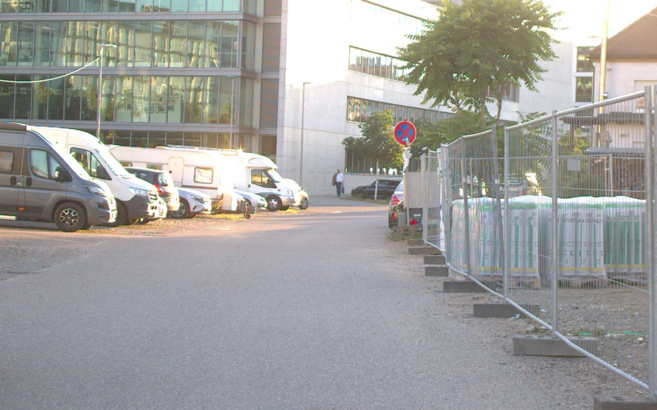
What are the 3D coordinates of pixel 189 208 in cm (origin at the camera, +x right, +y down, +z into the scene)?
(-469, 10, 5095)

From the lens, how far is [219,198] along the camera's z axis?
5109 centimetres

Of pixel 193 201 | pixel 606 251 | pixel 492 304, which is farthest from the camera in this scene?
pixel 193 201

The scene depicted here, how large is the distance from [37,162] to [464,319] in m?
22.7

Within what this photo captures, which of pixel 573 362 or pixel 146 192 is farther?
pixel 146 192

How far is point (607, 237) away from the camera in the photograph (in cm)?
2030

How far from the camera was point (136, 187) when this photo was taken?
40543mm

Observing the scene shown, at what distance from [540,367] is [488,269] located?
6703 millimetres

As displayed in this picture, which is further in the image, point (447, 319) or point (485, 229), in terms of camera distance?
point (485, 229)

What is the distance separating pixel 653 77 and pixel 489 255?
126ft

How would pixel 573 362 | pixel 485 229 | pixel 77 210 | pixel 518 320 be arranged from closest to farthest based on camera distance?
pixel 573 362 → pixel 518 320 → pixel 485 229 → pixel 77 210

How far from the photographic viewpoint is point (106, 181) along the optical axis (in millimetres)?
36705

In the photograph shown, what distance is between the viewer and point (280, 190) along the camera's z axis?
69.3 meters

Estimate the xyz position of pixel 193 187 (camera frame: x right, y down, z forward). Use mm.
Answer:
(-4548, -570, 50908)

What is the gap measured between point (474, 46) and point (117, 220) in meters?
9.78

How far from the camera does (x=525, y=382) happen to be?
427 inches

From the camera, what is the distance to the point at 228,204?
185 feet

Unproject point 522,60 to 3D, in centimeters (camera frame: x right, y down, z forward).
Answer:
(473, -350, 3654)

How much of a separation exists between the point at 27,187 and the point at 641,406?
2922 cm

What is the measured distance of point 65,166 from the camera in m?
36.6

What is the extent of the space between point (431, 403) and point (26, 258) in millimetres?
15481

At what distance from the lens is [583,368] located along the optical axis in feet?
38.6

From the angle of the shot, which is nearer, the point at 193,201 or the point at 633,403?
the point at 633,403
